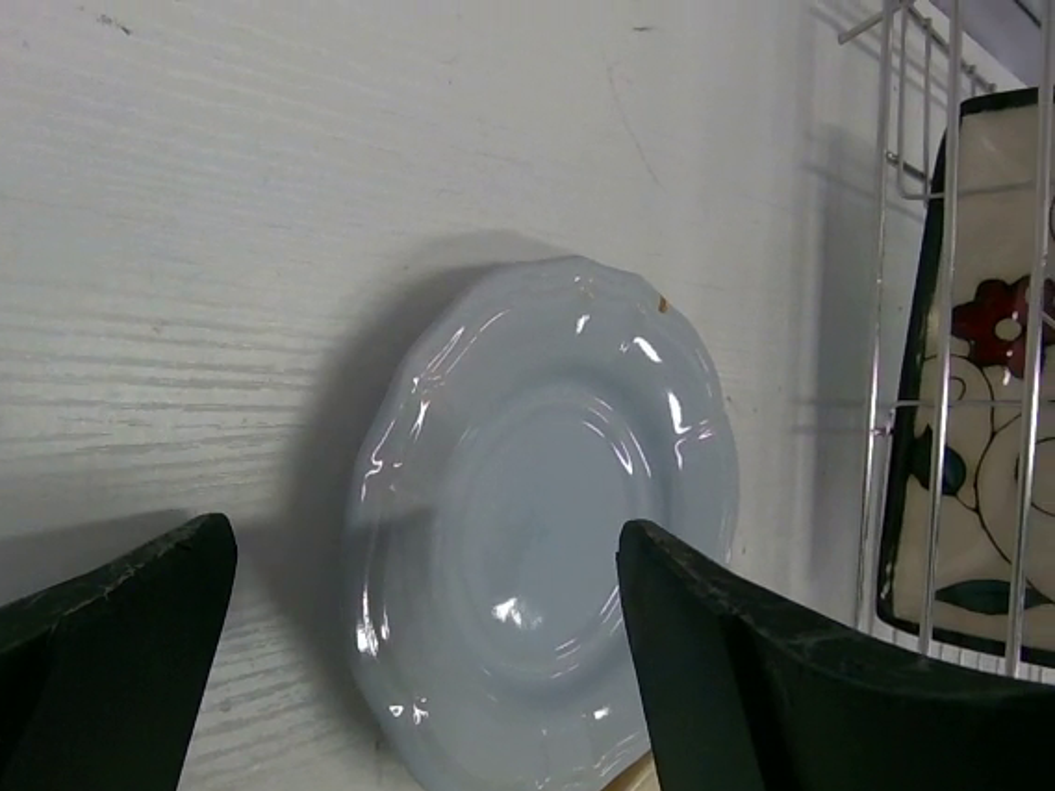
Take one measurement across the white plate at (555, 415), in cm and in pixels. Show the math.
Actual size ≈ 14.7 cm
Edge pixels: (427, 786), (637, 276)
Size in pixels = √((637 - 427)² + (786 - 276)²) = 552 px
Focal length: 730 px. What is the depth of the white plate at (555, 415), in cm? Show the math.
Depth = focal length · actual size / size in pixels = 730 · 14.7 / 552 = 19.4 cm
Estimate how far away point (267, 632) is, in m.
0.164
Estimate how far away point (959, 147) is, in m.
0.274
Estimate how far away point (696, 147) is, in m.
0.252
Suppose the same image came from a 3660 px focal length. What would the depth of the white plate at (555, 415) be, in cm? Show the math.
Depth = focal length · actual size / size in pixels = 3660 · 14.7 / 552 = 97.5 cm
